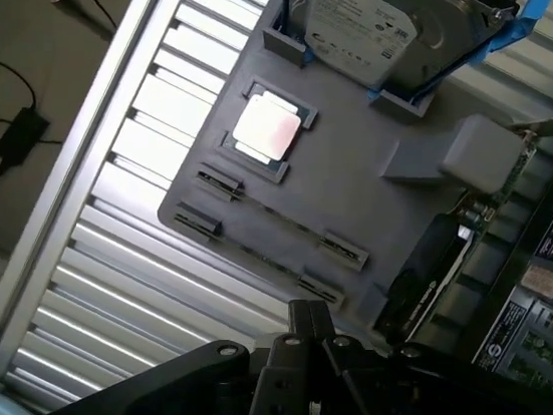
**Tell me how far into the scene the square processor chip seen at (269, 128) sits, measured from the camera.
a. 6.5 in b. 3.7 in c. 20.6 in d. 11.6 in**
d

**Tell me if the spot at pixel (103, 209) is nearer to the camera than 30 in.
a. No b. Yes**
b

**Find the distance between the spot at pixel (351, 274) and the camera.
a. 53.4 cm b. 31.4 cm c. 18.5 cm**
b

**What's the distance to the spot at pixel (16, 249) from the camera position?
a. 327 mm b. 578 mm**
a

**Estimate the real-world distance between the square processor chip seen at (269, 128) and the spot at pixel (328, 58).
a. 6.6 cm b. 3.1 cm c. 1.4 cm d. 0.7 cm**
a

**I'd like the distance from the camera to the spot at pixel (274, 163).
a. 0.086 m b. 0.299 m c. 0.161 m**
b

